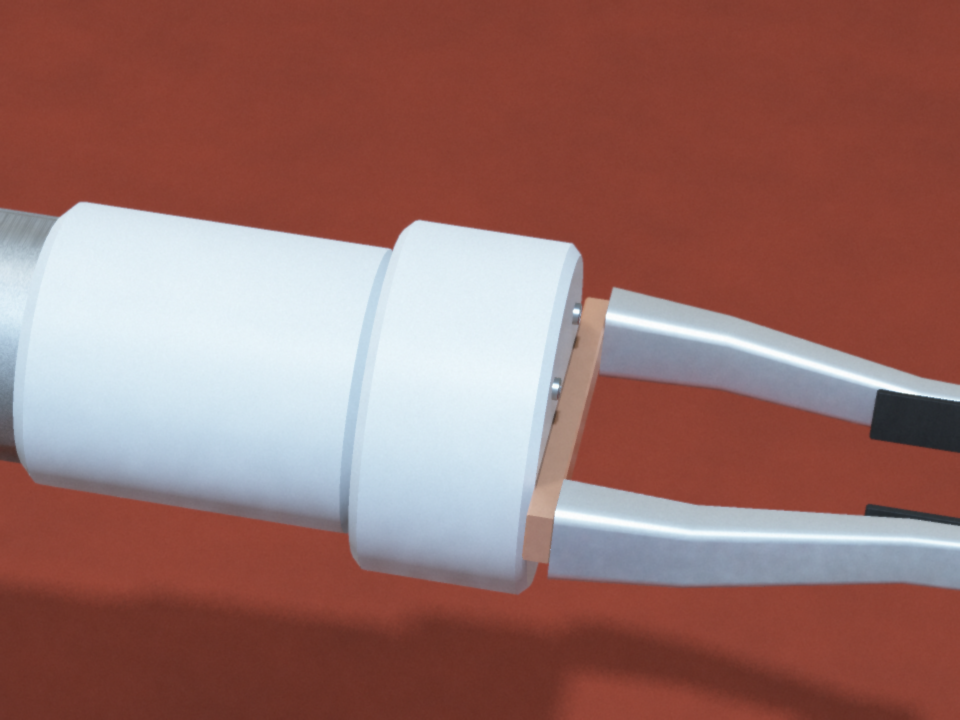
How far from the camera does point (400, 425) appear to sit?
662 mm

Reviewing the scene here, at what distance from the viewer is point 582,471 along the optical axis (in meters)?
1.032

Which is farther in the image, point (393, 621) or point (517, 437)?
point (393, 621)

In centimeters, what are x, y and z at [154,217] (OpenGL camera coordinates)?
(-7.2, 3.1, -69.8)

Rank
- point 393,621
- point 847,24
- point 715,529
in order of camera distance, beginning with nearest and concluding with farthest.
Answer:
point 715,529 → point 393,621 → point 847,24

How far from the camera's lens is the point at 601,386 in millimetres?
1077

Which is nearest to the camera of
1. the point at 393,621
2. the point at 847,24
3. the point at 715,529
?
the point at 715,529

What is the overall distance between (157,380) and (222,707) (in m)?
0.266

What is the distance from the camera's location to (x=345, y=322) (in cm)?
67.4

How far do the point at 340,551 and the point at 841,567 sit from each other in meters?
0.353

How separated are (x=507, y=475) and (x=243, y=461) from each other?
0.192 ft

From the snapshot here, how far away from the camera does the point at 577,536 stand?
652 millimetres

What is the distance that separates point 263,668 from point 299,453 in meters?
0.275

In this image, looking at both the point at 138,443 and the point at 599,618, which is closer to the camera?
the point at 138,443

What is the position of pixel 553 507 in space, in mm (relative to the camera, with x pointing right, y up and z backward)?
(15, -30, -657)

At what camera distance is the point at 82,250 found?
684 millimetres

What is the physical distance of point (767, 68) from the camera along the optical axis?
128.5cm

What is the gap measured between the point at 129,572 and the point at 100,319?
0.312 metres

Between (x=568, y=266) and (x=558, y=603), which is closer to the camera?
(x=568, y=266)

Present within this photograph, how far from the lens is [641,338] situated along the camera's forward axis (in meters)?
0.726

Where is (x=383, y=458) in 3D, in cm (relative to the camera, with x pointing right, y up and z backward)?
(-2.0, -2.1, -66.4)

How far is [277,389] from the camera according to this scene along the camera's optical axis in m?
0.672

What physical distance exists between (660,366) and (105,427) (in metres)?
0.132
